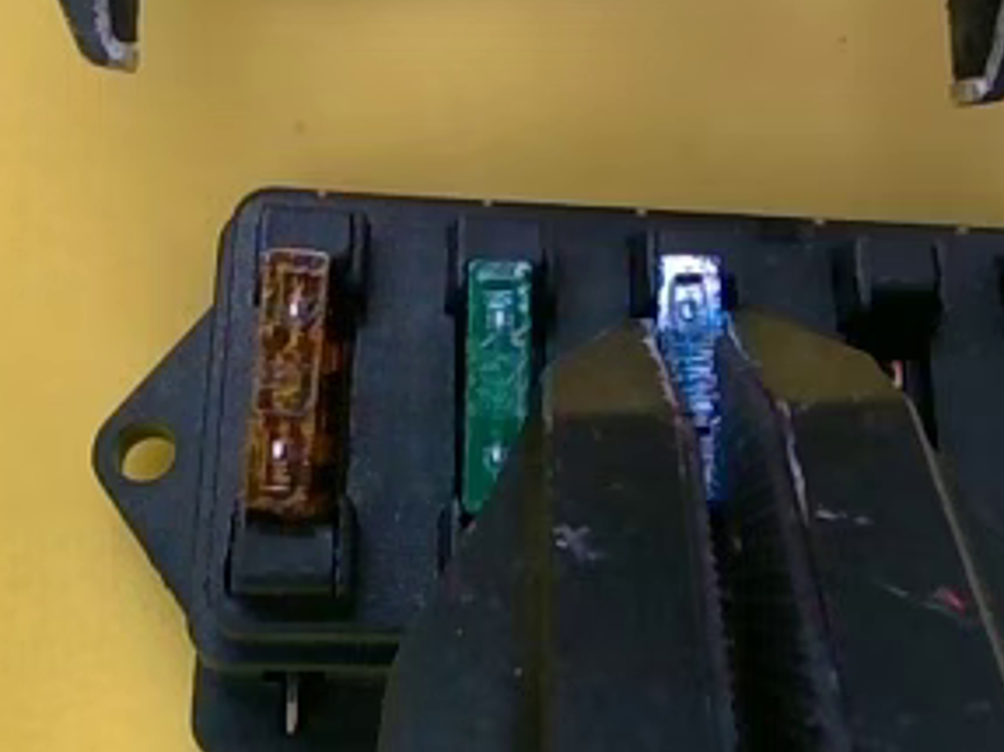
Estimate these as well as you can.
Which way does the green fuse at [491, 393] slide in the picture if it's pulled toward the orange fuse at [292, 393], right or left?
left
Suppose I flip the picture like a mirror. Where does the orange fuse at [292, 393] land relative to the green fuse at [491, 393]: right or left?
right
